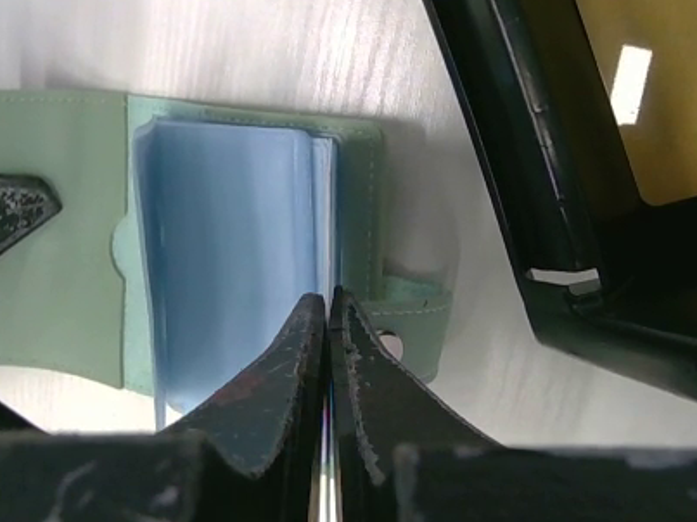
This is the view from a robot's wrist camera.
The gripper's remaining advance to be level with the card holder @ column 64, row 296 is 0.055 meters.
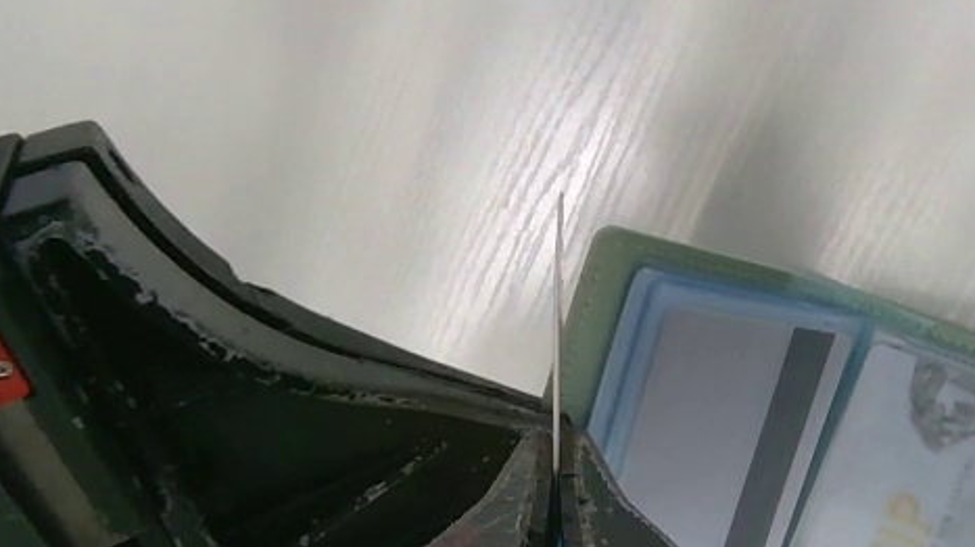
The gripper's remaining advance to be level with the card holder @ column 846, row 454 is 0.037 meters.
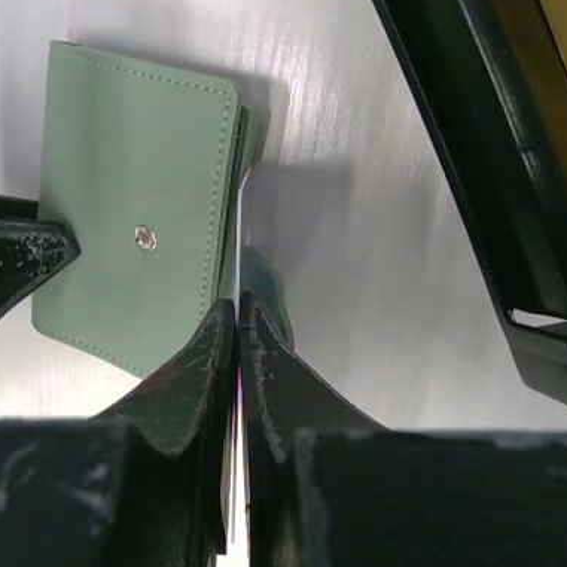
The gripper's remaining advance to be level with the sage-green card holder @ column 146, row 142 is 0.051 meters.
